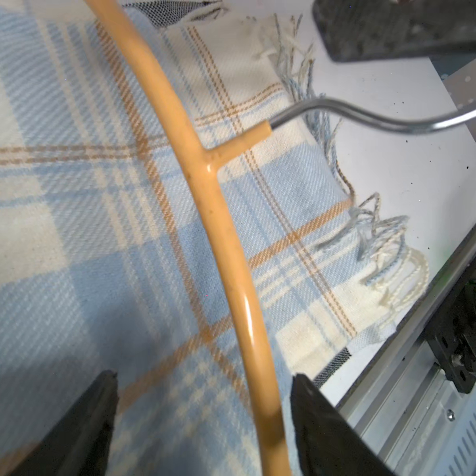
which direction should the robot hand go, and how much, to face the checkered scarf straight on
1) 65 millimeters to the right, then 42 millimeters down
2) 65 millimeters to the right, then 42 millimeters up
3) 65 millimeters to the left, then 42 millimeters down
4) 65 millimeters to the left, then 42 millimeters up
-> 4
What is the distance between the camera and the checkered scarf?
1) 104 millimeters
2) 72 millimeters
-> 1
